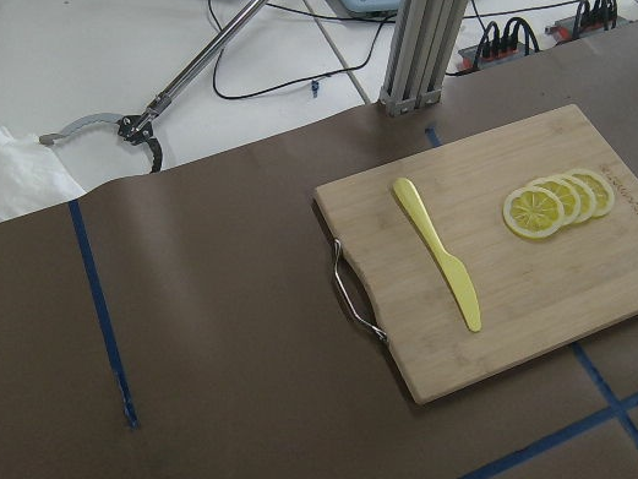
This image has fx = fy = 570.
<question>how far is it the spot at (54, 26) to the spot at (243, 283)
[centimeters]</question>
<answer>Approximately 60.2 centimetres.</answer>
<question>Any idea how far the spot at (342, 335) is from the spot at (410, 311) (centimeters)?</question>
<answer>Approximately 6.8 centimetres.</answer>
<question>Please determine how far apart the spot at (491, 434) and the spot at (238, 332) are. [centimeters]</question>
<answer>Approximately 24.3 centimetres.</answer>
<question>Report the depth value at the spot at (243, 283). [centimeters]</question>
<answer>Approximately 56.2 centimetres.</answer>
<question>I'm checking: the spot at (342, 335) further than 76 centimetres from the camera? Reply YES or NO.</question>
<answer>NO.</answer>
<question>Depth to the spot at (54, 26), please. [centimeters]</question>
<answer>Approximately 87.8 centimetres.</answer>
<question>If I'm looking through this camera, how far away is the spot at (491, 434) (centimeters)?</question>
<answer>Approximately 50.4 centimetres.</answer>
